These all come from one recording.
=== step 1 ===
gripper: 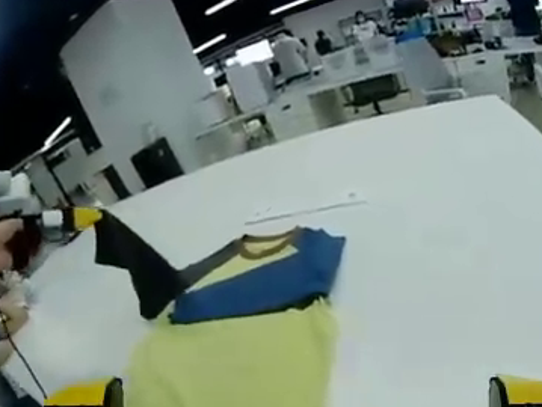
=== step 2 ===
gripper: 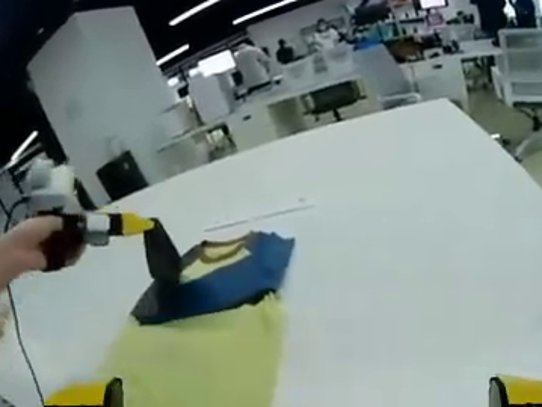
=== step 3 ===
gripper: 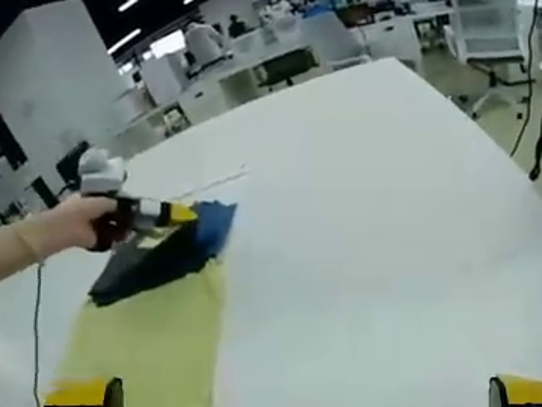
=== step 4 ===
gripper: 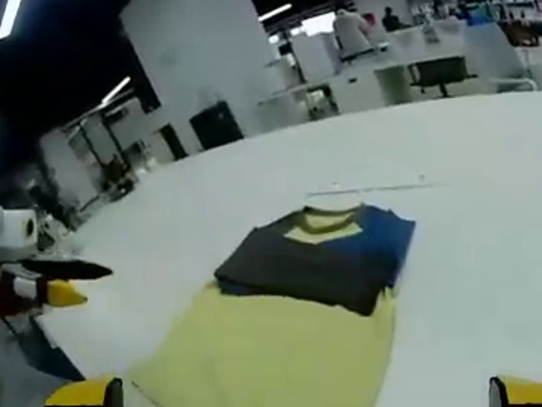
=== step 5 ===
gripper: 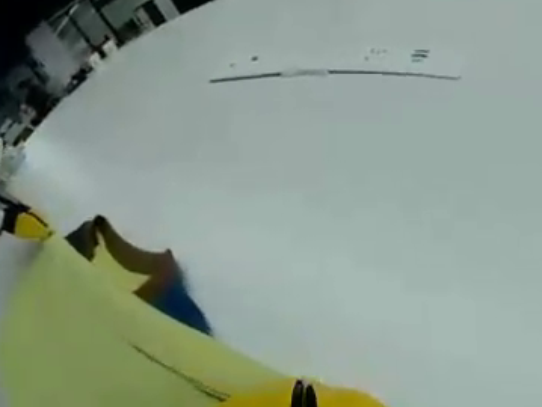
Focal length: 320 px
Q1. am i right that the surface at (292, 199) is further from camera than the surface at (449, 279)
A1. yes

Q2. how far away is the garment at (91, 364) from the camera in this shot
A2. around 0.178 metres

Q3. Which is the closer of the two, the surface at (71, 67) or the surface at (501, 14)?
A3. the surface at (501, 14)

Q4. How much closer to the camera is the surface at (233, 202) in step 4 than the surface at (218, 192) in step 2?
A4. 0.137 metres

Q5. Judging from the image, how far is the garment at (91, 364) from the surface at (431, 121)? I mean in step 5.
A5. around 0.285 metres

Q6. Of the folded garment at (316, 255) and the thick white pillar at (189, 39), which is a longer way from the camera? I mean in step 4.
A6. the thick white pillar

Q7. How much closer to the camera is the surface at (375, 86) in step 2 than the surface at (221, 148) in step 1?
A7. 1.349 metres

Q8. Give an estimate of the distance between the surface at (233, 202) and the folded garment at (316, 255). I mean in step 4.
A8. around 0.417 metres

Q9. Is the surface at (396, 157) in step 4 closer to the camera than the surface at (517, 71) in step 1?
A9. yes

